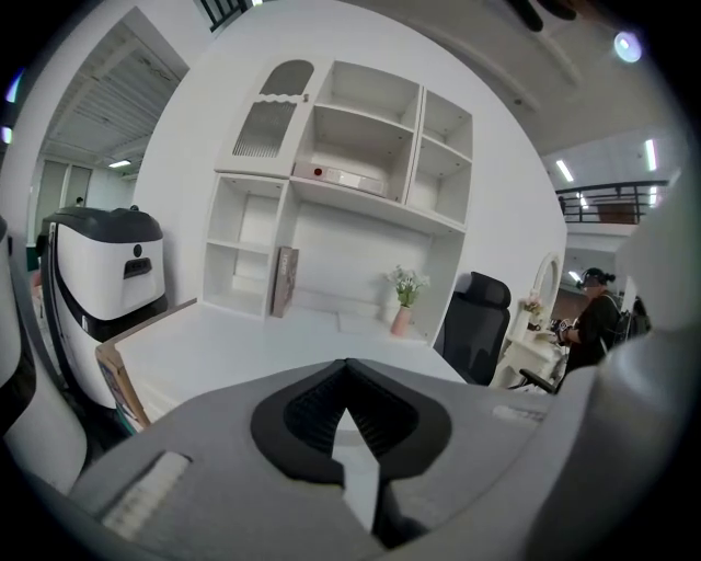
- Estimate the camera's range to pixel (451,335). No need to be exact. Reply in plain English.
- Pixel (451,335) appears at a camera distance of 0.81 m.
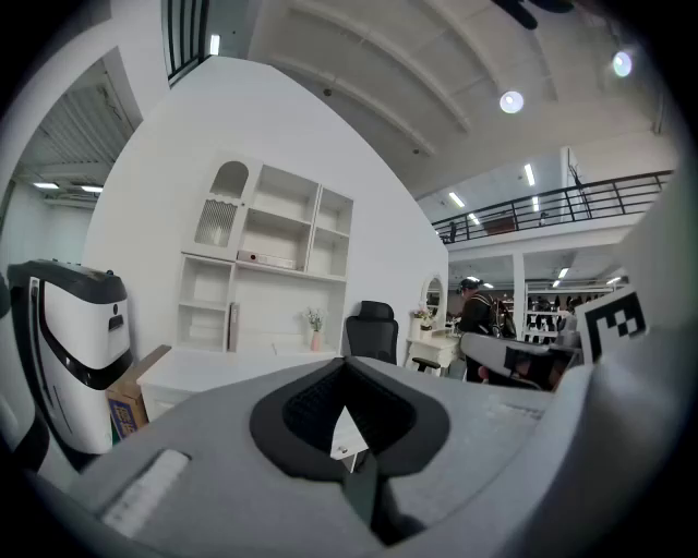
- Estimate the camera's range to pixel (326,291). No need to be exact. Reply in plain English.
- Pixel (326,291) appears at a camera distance of 1.34 m.
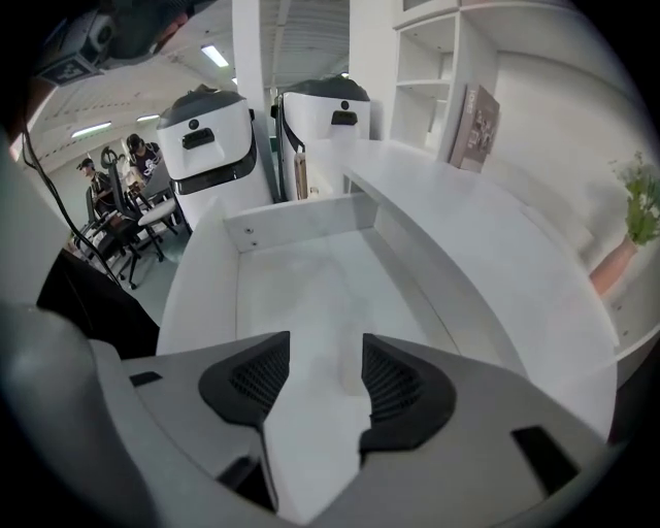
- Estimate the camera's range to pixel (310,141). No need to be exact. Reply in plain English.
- Pixel (310,141) appears at a camera distance of 0.49 m.
